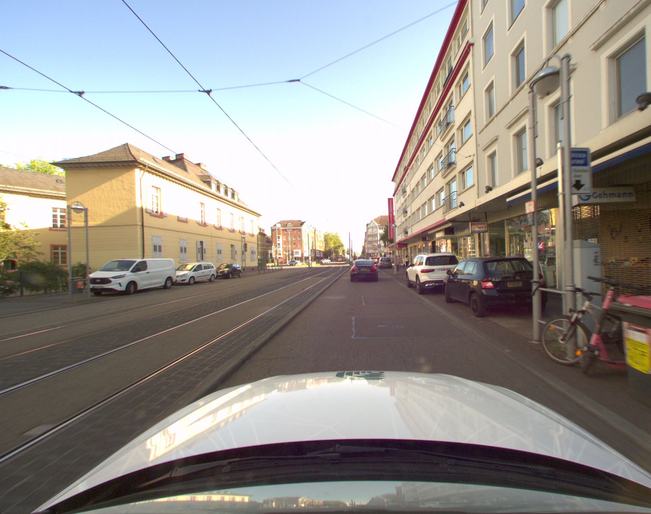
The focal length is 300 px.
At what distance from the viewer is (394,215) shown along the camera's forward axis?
177 feet

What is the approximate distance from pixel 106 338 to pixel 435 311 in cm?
753

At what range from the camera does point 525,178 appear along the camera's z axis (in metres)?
7.71

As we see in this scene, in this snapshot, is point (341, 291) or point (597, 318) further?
point (341, 291)

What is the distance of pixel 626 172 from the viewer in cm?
571

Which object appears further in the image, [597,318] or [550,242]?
[550,242]

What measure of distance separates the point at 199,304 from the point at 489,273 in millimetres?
9123

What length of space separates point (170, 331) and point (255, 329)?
183 cm

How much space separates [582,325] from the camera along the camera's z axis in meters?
3.59

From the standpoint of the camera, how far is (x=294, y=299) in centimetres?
1073

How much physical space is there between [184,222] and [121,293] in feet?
43.3

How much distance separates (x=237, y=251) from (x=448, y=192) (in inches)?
1145

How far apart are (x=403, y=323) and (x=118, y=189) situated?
81.9ft

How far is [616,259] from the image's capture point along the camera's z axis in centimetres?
808

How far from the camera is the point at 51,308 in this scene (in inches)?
511

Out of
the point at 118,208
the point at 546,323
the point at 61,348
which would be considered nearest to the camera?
the point at 546,323

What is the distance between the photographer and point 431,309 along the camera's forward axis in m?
8.27

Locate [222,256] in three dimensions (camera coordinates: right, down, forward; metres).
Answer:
(-11.96, -0.01, 36.96)

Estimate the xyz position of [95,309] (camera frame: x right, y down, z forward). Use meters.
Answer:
(-8.23, 1.90, 11.74)

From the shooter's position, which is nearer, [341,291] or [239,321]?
[239,321]

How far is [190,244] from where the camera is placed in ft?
99.9

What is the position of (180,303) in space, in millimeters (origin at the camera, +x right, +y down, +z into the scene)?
(-5030, 1631, 11110)

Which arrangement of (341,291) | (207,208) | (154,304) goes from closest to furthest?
1. (154,304)
2. (341,291)
3. (207,208)
